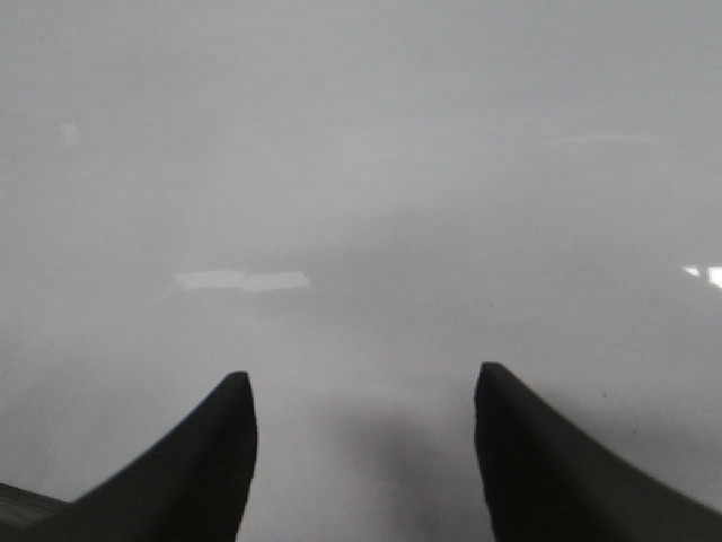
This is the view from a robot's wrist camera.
Of pixel <126, 459> and pixel <234, 446>, the more remote from the camera is pixel <126, 459>.
The image puts pixel <21, 435> at a depth of 0.27 m.
The depth of pixel <54, 321> is 0.29 m.
The depth of pixel <117, 457> is 0.25 m.
Seen from the camera, pixel <188, 383> lies at a depth of 0.25 m.
From the lens, pixel <2, 383> is about 0.28 m away.
The distance of pixel <234, 446> from pixel <2, 383> is about 0.25 m.
